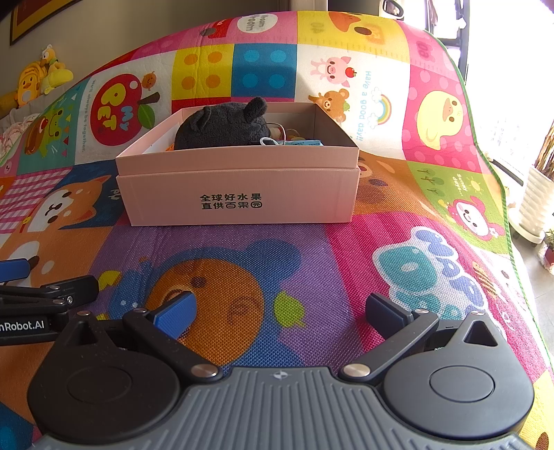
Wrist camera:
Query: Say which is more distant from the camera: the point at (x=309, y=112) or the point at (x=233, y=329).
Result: point at (x=309, y=112)
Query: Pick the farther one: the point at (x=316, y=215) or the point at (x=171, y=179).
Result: point at (x=316, y=215)
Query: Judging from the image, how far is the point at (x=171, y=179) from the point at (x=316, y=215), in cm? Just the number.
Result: 11.7
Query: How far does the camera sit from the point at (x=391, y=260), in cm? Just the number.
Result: 18.0
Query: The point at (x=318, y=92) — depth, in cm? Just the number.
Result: 36.2
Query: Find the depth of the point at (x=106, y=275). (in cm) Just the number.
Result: 16.4
